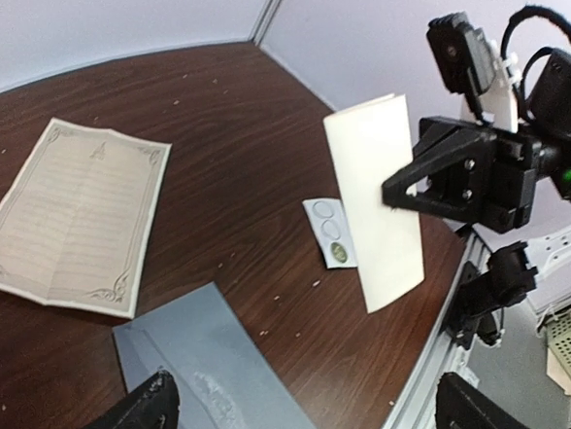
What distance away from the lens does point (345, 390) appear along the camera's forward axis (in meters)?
0.34

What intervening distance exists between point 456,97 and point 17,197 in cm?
73.7

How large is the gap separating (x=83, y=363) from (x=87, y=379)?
0.052ft

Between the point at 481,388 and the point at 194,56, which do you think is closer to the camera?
the point at 481,388

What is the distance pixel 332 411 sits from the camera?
31.5 centimetres

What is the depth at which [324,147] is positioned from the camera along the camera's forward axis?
594mm

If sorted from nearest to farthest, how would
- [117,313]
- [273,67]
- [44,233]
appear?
[117,313] → [44,233] → [273,67]

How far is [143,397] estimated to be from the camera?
0.244ft

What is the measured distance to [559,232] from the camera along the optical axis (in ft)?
1.24

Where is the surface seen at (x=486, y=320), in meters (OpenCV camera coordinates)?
(0.360, 0.190, 0.491)

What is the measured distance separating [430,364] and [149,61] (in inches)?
27.40

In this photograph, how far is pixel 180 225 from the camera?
1.233 feet

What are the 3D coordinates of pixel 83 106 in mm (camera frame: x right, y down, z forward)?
(-305, -163, 412)

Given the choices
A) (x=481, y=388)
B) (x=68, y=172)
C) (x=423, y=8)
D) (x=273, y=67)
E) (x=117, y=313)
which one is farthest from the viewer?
(x=273, y=67)

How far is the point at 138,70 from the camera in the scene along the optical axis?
0.51 m

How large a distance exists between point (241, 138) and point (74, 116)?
0.868 ft

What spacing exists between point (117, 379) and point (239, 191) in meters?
0.28

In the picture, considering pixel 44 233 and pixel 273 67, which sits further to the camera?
pixel 273 67

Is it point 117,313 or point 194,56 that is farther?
point 194,56

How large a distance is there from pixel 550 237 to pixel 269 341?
0.44 m

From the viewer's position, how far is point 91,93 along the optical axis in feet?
1.42

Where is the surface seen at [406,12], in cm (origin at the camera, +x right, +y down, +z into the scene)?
(24.1, -41.6, 55.2)

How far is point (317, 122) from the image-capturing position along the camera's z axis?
636mm
